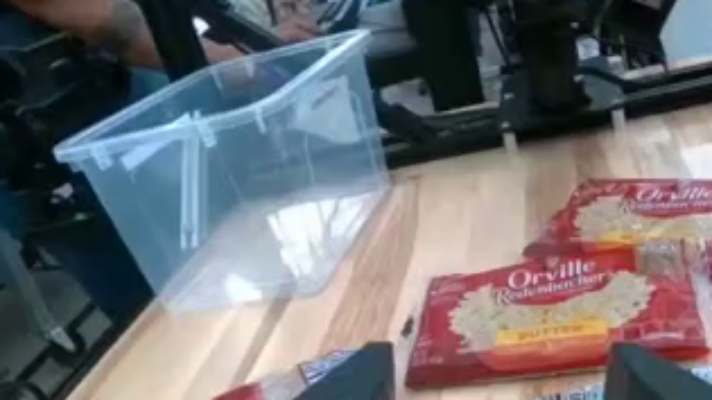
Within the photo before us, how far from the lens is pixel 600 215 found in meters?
0.50

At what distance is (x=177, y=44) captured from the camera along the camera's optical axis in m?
0.79

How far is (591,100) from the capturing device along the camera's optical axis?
73.8 cm

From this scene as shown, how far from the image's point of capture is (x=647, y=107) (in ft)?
2.40

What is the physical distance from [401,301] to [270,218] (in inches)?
4.62

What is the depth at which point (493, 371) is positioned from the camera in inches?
14.78

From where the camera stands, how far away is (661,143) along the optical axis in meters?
0.64

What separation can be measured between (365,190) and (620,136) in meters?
0.25

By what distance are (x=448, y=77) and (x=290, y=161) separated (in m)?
0.75

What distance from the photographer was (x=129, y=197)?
0.55 metres

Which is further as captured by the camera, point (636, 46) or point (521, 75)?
point (521, 75)

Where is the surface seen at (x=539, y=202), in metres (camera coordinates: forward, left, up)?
(0.600, -0.154, -0.002)

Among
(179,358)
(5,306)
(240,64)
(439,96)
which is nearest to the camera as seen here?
(179,358)

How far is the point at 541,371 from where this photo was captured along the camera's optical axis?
1.200 ft

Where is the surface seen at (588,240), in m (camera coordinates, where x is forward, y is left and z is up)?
(0.476, -0.157, -0.027)

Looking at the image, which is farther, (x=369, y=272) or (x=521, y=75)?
(x=521, y=75)

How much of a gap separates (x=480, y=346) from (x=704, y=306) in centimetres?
12.2

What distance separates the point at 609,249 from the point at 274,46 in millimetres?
479

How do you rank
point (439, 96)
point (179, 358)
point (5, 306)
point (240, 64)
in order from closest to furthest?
point (179, 358), point (240, 64), point (439, 96), point (5, 306)

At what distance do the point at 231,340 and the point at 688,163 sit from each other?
1.277 ft

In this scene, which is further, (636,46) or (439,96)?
(439,96)

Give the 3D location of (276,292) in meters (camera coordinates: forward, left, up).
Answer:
(0.574, 0.060, -0.073)

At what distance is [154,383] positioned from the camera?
1.646 ft
